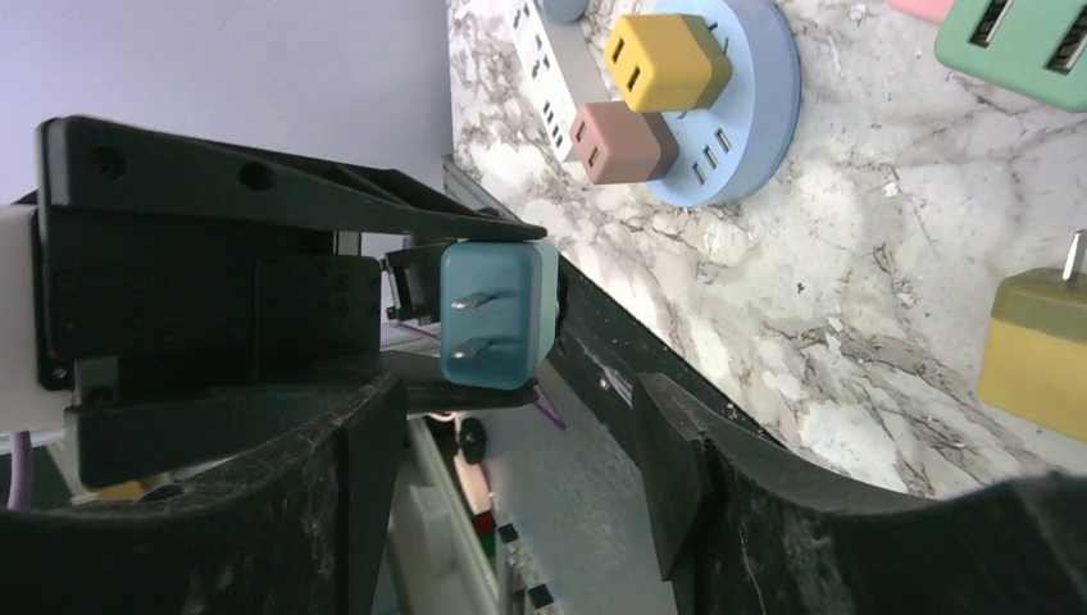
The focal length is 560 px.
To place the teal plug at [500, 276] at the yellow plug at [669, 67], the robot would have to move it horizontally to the right in the image.
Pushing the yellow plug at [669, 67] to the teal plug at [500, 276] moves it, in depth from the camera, closer
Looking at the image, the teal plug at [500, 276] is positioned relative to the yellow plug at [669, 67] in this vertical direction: down.
